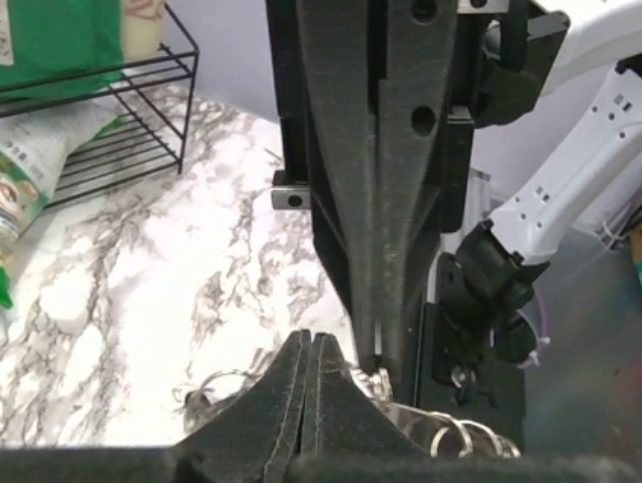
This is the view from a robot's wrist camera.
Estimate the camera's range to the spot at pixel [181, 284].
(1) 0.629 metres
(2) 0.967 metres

(1)

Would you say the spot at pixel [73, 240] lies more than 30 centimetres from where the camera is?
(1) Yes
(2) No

(1)

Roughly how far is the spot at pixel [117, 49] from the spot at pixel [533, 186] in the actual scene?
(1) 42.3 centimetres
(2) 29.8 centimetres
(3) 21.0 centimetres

(1)

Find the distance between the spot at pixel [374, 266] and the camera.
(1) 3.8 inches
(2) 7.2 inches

(2)

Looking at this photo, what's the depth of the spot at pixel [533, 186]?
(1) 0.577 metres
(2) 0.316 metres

(1)

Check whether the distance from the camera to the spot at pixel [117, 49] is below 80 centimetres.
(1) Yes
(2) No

(1)

